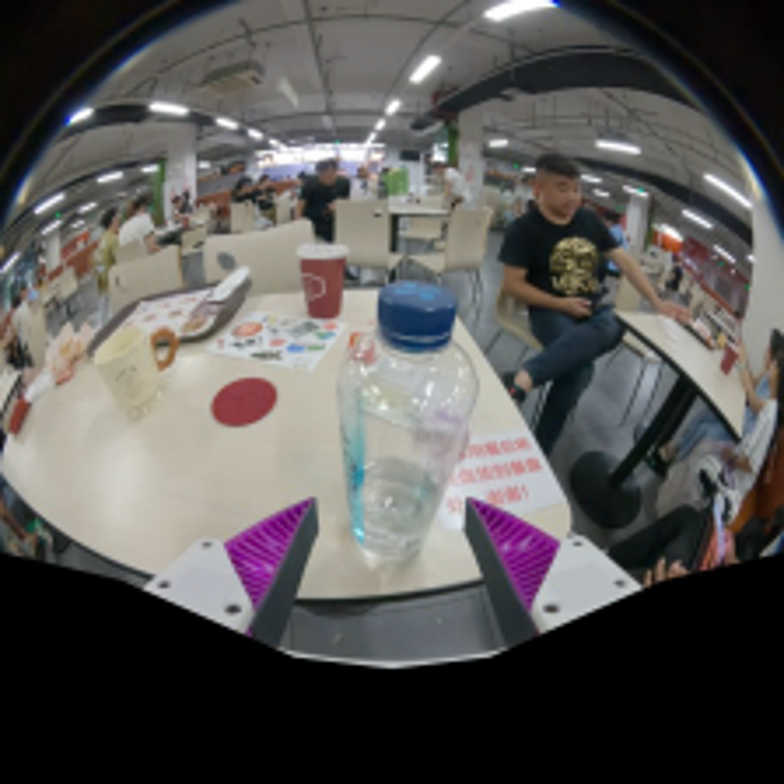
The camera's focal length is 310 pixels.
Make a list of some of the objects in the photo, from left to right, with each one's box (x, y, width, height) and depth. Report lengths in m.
- colorful printed paper: [122, 290, 98, 46], 0.537 m
- beige chair: [182, 224, 24, 32], 2.611 m
- beige chair: [203, 220, 112, 74], 0.787 m
- colorful printed paper: [206, 312, 137, 59], 0.467 m
- red round coaster: [214, 378, 62, 49], 0.351 m
- beige chair: [231, 203, 25, 31], 2.835 m
- beige chair: [276, 192, 18, 32], 2.398 m
- red paper cup: [298, 245, 52, 73], 0.465 m
- beige chair: [336, 200, 66, 76], 1.631 m
- clear plastic bottle: [340, 280, 140, 280], 0.115 m
- beige chair: [410, 206, 80, 98], 1.721 m
- white paper sign: [438, 430, 129, 98], 0.299 m
- beige chair: [483, 287, 67, 140], 1.337 m
- beige chair: [606, 276, 56, 151], 1.406 m

